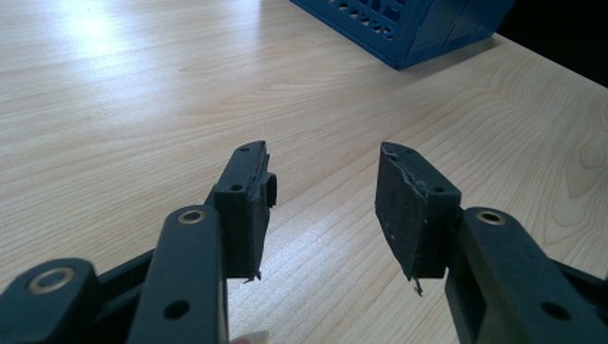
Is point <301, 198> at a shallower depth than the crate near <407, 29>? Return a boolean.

True

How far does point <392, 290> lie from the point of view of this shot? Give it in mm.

Roughly 173mm.

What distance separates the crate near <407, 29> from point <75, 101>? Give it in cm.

Roughly 30.0cm.

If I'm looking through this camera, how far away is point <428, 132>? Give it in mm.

Roughly 276mm.

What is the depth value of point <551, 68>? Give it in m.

Roughly 0.427m.

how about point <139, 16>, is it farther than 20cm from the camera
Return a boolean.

True

